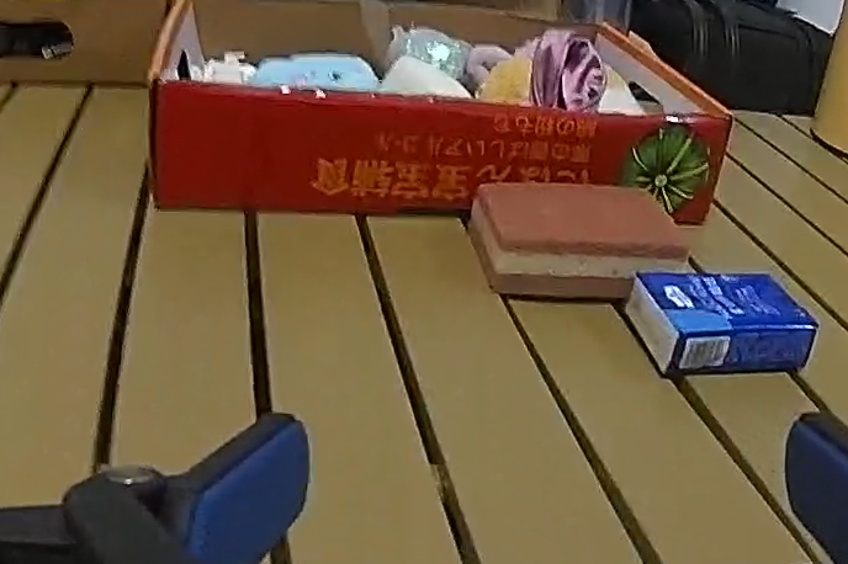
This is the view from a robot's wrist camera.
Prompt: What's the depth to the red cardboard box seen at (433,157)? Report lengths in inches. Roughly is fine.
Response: 19 inches

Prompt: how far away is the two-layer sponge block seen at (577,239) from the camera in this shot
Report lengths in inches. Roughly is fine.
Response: 17 inches

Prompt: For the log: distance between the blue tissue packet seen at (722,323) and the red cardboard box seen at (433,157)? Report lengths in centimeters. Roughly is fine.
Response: 18 centimeters

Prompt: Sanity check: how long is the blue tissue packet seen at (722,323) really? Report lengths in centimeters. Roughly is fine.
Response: 9 centimeters

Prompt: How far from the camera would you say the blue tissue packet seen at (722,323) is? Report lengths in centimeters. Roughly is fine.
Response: 39 centimeters

